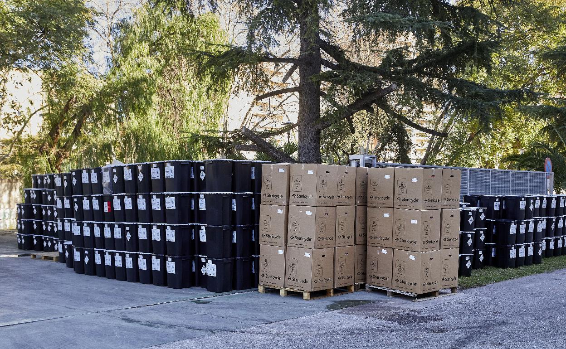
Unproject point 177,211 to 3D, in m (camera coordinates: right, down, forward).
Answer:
(-1.82, 0.63, 9.22)

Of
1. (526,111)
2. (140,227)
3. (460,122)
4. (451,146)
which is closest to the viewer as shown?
(140,227)

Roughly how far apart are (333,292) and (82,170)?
5.95 metres

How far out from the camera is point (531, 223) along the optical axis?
40.8 ft

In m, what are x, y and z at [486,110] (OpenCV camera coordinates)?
(5.38, -1.68, 14.16)

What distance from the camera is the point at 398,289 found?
8453mm

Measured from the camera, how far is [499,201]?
40.0 feet

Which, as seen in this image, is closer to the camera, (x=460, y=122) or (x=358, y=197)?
(x=358, y=197)

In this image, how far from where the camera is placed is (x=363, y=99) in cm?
1494

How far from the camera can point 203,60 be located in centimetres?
1633

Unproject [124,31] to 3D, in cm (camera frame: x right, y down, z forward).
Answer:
(-585, -530, 1980)

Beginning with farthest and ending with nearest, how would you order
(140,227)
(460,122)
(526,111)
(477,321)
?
(460,122) > (526,111) > (140,227) > (477,321)

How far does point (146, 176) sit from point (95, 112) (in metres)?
11.1

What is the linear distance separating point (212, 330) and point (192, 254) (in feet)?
10.1

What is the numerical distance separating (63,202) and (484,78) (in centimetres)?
1895

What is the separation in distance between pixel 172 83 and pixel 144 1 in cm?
520

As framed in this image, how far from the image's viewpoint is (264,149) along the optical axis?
53.6ft

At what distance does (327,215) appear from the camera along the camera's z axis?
8.39 meters

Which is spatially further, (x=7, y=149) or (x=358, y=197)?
(x=7, y=149)

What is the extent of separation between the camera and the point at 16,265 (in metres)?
12.4

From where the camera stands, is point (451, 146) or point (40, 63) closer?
point (40, 63)

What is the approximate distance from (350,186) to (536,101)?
9.50m

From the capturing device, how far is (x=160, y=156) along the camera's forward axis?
61.9ft
